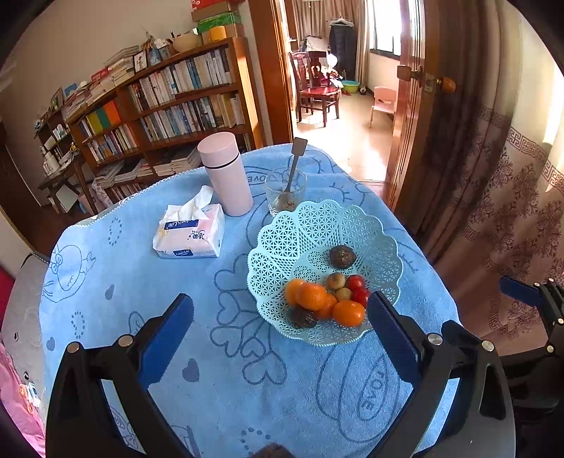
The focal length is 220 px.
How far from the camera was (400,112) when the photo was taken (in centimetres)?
113.9

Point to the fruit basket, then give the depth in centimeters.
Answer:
(282, 247), 34.2 centimeters

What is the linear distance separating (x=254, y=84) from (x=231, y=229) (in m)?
1.07

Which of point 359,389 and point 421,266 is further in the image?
point 421,266

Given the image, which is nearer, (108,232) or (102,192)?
(108,232)

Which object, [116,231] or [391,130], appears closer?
[116,231]

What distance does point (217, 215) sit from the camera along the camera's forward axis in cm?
37.4

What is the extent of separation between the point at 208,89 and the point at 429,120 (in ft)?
3.43

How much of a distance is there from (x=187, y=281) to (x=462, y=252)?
931 millimetres

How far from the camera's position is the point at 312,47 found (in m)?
2.71

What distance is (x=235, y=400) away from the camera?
8.86 inches

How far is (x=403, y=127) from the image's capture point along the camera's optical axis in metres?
0.95

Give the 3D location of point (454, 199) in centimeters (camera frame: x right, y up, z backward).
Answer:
(70.9, 13.3, -66.7)

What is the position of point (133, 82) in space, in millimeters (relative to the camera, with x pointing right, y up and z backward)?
(-920, 940, -875)

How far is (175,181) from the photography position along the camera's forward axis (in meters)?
0.48

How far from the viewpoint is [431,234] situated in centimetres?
86.3

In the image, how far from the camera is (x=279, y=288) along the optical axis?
1.030 ft

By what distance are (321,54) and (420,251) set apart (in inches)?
113.72
